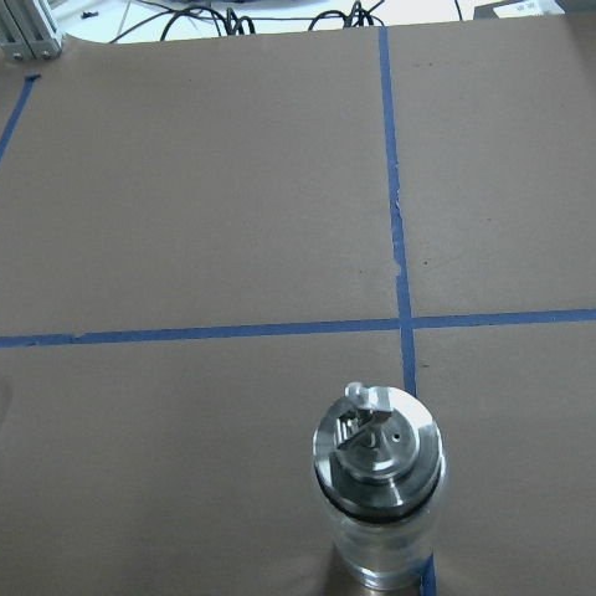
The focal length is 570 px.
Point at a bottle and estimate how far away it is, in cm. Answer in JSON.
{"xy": [378, 441], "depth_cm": 21.8}
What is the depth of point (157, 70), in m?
0.646
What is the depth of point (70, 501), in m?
0.388
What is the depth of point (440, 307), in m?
0.455
